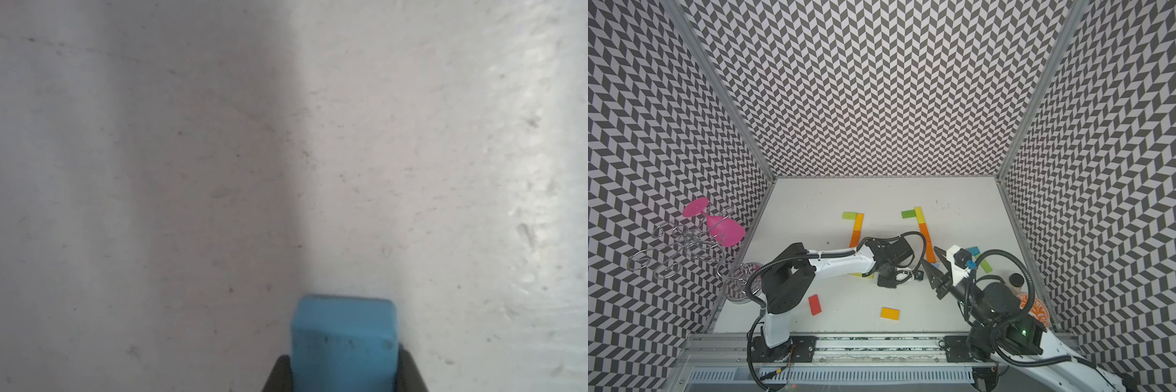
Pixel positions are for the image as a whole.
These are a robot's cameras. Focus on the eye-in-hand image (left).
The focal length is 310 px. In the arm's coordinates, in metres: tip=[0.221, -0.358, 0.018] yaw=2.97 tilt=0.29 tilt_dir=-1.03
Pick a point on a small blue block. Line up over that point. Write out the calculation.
Small blue block: at (344, 323)
Going straight down, the gripper lands at: (323, 360)
Error right in the image ≈ 0.008 m
Error up in the image ≈ 0.021 m
Image right, in the arm's axes = (cos(yaw), sin(yaw)) = (cos(2.97), sin(2.97)) = (-0.985, 0.171)
Image up, in the arm's axes = (-sin(yaw), cos(yaw)) = (-0.171, -0.985)
Move = error right × image right + error up × image up = 0.008 × (-0.985, 0.171) + 0.021 × (-0.171, -0.985) = (-0.011, -0.019) m
Goal = tip + move = (0.221, -0.358) + (-0.011, -0.019) = (0.210, -0.377) m
Distance to move = √((-0.011)² + (-0.019)²) = 0.022 m
Lined up to begin with (within 0.02 m)? 0.022 ≥ 0.02, so no
